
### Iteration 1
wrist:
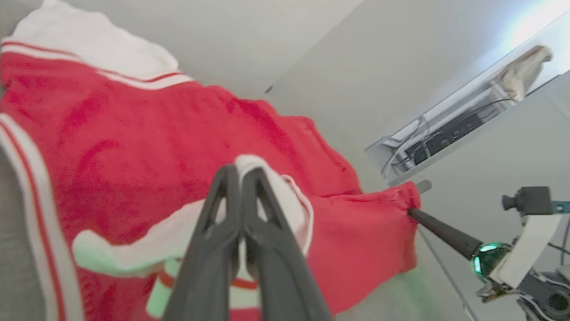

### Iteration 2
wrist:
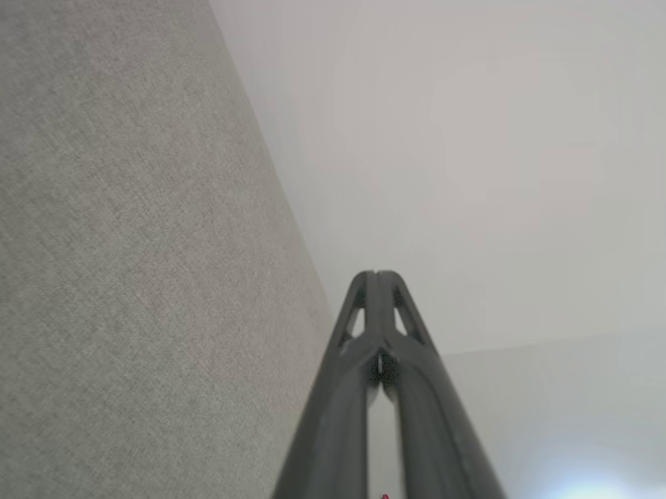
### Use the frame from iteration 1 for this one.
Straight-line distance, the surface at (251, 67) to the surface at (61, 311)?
Approx. 0.613 metres.

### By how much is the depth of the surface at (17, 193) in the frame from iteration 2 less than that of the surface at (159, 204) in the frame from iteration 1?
0.067 metres.

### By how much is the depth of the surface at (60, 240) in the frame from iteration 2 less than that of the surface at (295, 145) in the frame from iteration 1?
0.240 metres.

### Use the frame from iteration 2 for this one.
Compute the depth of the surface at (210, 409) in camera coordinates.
Approx. 0.260 metres.

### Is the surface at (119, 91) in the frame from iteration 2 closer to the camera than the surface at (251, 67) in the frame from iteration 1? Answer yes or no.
Yes.

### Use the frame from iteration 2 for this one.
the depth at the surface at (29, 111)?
Approx. 0.176 metres.

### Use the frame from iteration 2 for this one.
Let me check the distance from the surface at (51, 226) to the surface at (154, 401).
Approx. 0.100 metres.

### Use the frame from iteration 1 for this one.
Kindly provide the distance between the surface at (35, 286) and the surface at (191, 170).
Approx. 0.127 metres.

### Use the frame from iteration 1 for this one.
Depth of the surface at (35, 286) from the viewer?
Approx. 0.162 metres.

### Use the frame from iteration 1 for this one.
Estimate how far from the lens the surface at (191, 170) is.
Approx. 0.266 metres.

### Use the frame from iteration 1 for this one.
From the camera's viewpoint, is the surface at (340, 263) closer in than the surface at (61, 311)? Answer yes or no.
No.

